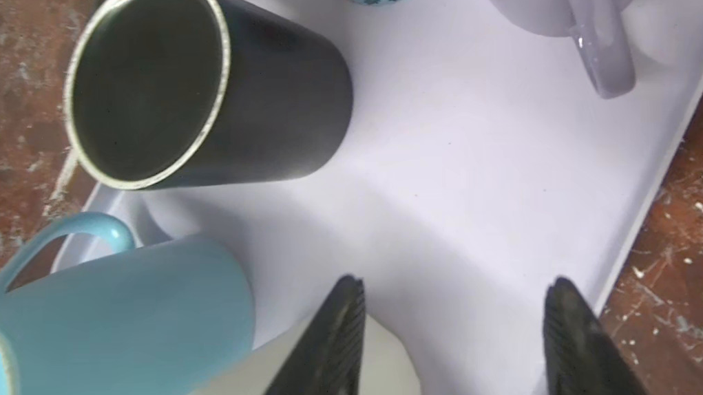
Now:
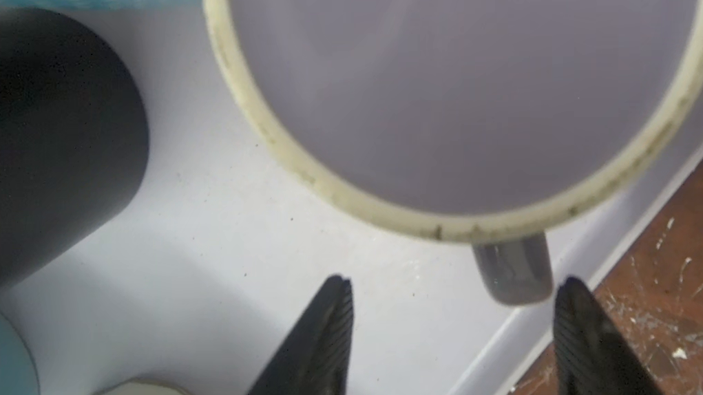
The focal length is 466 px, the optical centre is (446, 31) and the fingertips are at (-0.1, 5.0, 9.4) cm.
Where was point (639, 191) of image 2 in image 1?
[698, 69]
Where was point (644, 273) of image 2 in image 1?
out of view
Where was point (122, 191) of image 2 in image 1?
[331, 140]
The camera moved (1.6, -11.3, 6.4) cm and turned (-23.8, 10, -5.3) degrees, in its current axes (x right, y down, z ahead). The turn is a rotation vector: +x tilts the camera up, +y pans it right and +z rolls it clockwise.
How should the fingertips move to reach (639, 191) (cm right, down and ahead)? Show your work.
Match in image 1: (698, 69)
Lens distortion: small
With the camera's turn undone = (698, 69) rotated by (23.8, -10, 5.3) degrees = (613, -107)
Shift in y = -107 − 191 = -298 px
Pixels from centre = -107 − 31 = -138 px
Depth = (focal length × move down − pixels from centre × move ahead) ÷ shift = (466 × (-11.3) − (-138) × 6.4) ÷ (-298) = (-5265.8 − (-883.2)) ÷ (-298) = -4382.6 ÷ (-298) = 14.7 cm
Right of the camera ≈ 6.1 cm
Down from the camera ≈ 4.7 cm
From the fingertips = (right, down, depth) − fingertips = (6.1, 4.7, 14.7) − (-0.1, 5.0, 9.4) = (6.2, -0.3, 5.3) cm
Would closing now pinch that exact spot? no
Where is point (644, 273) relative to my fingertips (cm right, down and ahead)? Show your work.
Match in image 1: out of view, so can't triangulate
Estimated depth ≈ 16.1 cm
Right of the camera ≈ 6.9 cm
Down from the camera ≈ 7.8 cm
From the fingertips = (right, down, depth) − fingertips = (6.9, 7.8, 16.1) − (-0.1, 5.0, 9.4) = (7.0, 2.8, 6.7) cm
Would closing now pinch that exact spot? no
